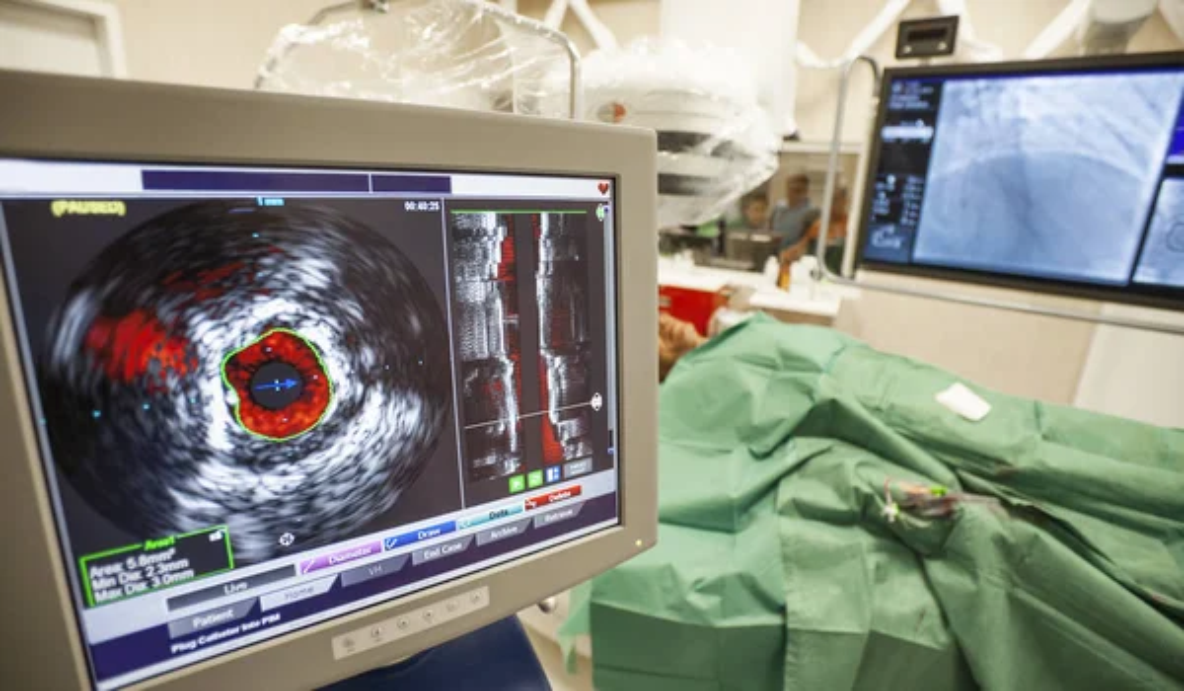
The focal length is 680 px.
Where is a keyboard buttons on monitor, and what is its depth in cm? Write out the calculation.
Location: (409, 622)
Edge pixels: (334, 650), (488, 595)
Size in the image = sqrt((488 - 334)**2 + (650 - 595)**2) = 164 px
Actual size ~ 11.5 cm
Distance from the camera = focal length * actual size / size in the image = 680 * 11.5 / 164 = 47.7 cm
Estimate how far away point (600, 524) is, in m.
0.57
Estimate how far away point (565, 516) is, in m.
0.55
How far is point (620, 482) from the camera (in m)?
0.58
